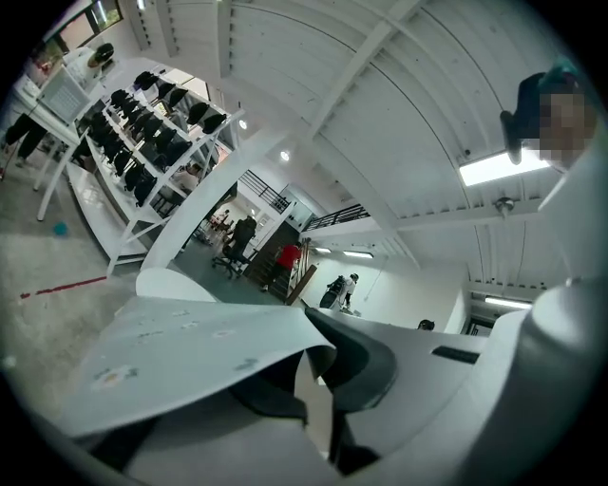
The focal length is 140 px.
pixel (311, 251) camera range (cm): 478
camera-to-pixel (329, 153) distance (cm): 188
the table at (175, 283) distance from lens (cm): 62
